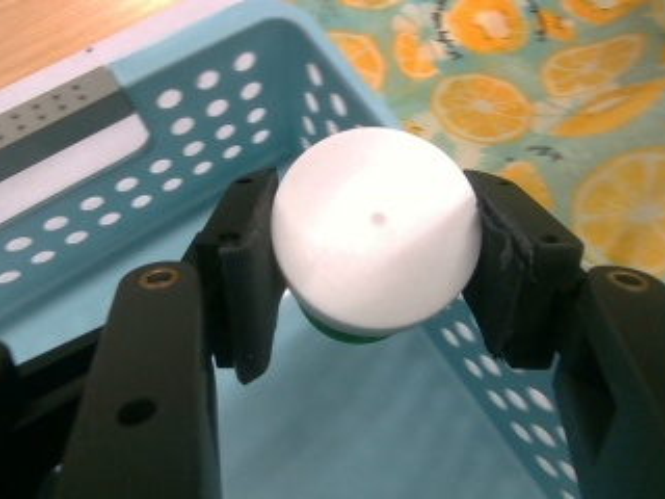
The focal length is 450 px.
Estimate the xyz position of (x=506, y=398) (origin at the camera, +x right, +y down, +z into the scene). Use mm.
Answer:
(65, 56, 168)

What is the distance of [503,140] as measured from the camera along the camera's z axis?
0.747 feet

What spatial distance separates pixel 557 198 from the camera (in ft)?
0.597

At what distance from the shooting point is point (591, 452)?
67 millimetres

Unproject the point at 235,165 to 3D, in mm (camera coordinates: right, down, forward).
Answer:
(-45, -39, 211)

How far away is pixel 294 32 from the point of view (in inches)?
6.06

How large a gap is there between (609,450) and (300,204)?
0.203ft

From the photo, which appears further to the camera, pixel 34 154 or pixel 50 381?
pixel 34 154

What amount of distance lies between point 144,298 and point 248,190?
34 mm

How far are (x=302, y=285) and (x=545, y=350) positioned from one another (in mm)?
46

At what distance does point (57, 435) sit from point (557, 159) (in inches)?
7.40

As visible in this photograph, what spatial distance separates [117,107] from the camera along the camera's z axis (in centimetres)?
14.4

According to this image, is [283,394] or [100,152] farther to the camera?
[283,394]

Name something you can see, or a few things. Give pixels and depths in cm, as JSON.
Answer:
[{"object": "white round-capped bottle", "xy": [375, 244], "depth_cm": 8.0}, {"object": "blue perforated basket", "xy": [210, 115], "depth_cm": 17.3}]

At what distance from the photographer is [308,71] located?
163 millimetres

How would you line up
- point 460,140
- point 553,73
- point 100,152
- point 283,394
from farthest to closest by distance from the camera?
point 553,73
point 460,140
point 283,394
point 100,152

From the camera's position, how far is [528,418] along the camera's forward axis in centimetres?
16.2

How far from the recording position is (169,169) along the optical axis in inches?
7.32
